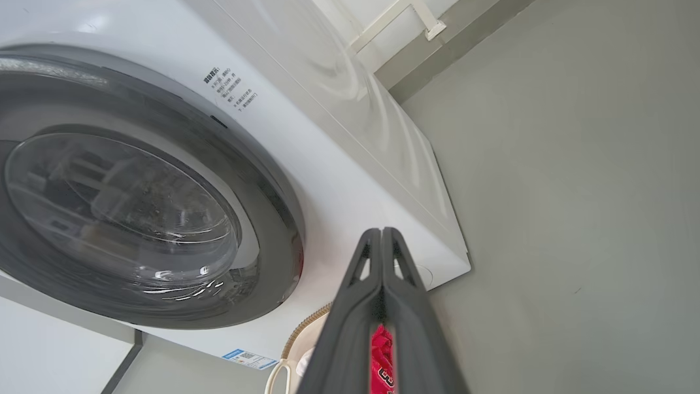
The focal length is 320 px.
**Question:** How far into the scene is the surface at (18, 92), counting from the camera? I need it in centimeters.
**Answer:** Estimated at 33.6 centimeters.

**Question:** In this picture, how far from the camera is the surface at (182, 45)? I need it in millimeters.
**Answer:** Estimated at 334 millimeters.

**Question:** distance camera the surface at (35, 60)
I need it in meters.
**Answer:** Roughly 0.314 meters.

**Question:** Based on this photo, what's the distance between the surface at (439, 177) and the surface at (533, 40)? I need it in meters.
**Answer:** About 0.536 meters, straight-line.

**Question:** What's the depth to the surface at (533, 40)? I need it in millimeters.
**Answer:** The depth is 909 millimeters.

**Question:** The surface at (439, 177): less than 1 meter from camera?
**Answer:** Yes

